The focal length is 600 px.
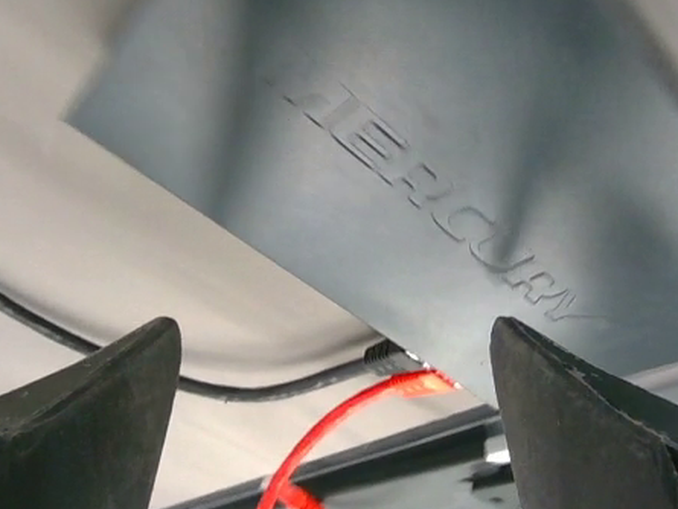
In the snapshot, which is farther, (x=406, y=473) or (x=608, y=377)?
(x=406, y=473)

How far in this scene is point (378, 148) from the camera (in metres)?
0.13

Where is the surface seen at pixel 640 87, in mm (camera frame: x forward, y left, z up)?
(105, -54, 30)

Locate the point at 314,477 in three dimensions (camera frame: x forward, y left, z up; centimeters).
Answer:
(38.7, 1.6, -14.4)

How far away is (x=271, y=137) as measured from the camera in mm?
129

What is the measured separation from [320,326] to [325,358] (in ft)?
0.08

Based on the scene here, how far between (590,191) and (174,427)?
281 mm

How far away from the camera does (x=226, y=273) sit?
214 millimetres

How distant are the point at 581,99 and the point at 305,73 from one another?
2.05 inches

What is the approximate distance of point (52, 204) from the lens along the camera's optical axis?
202 mm

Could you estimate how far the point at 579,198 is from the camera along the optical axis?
0.417ft

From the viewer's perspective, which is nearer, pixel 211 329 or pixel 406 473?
pixel 211 329

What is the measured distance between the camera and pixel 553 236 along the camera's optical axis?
13.7 cm

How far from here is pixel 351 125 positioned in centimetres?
12.3

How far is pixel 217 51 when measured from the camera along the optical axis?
11.5 cm

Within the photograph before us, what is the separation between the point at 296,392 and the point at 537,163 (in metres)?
0.16

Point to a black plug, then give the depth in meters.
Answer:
[384,358], 0.213 meters

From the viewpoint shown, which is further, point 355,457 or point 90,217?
point 355,457
